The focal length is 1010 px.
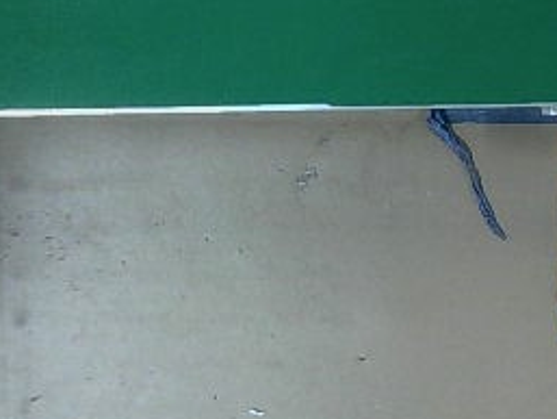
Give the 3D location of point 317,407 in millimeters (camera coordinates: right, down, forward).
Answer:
(17, 88, 454)

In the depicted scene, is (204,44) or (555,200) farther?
(555,200)

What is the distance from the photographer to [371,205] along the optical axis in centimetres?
44.1

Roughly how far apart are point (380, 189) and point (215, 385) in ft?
0.376

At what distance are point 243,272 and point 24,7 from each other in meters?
0.144

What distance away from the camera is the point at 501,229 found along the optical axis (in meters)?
0.432

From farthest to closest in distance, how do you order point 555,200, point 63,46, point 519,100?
point 555,200
point 63,46
point 519,100

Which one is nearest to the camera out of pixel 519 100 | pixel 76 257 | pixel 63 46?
pixel 519 100

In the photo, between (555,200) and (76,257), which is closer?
(555,200)

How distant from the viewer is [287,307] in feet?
1.483

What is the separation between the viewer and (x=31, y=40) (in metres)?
0.384

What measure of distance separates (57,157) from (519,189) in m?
0.202

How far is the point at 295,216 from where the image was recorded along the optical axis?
447 millimetres

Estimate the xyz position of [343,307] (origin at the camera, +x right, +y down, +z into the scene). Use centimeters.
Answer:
(2.9, 4.3, 44.8)

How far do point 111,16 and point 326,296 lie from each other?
0.152 m

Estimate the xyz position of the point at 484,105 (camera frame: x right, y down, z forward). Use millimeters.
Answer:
(74, -38, 359)

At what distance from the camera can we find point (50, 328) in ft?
1.543

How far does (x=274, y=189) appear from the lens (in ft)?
1.467

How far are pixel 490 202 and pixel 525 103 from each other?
0.274 ft

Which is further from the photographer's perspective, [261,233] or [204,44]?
[261,233]

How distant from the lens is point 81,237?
1.521 ft

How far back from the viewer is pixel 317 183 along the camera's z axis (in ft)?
1.456

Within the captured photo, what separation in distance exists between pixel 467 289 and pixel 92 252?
0.544 feet
